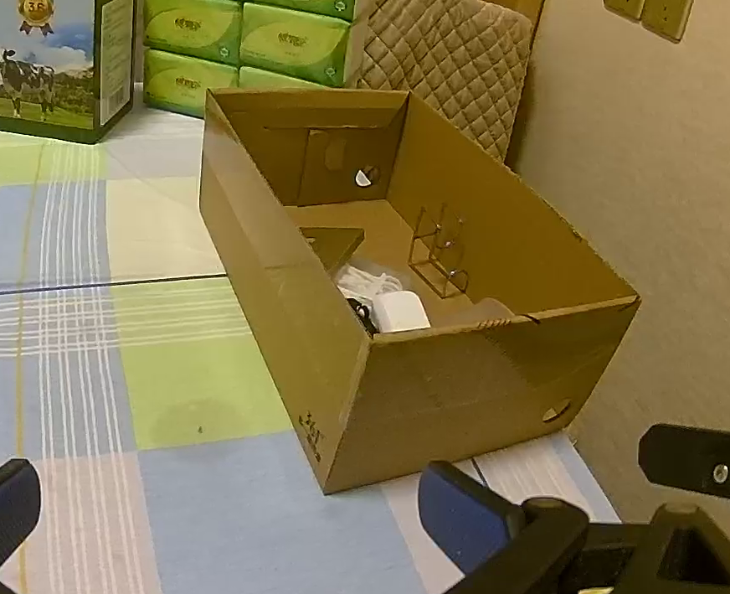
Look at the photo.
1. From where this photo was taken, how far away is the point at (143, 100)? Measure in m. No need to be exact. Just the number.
0.78
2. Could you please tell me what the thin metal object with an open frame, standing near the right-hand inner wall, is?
It appears to be a small wire rack or stand.
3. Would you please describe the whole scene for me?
An open brown container holding a few items, including a white object and a small wire rack, sits on a checked cloth beside a plain wall. Behind it are green packages, a carton with a farm picture and a quilted panel. Dark gripper parts show along the bottom of the view.
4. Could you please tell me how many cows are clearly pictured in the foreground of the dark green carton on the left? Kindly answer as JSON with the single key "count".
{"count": 1}
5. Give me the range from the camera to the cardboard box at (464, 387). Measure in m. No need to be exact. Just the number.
0.36
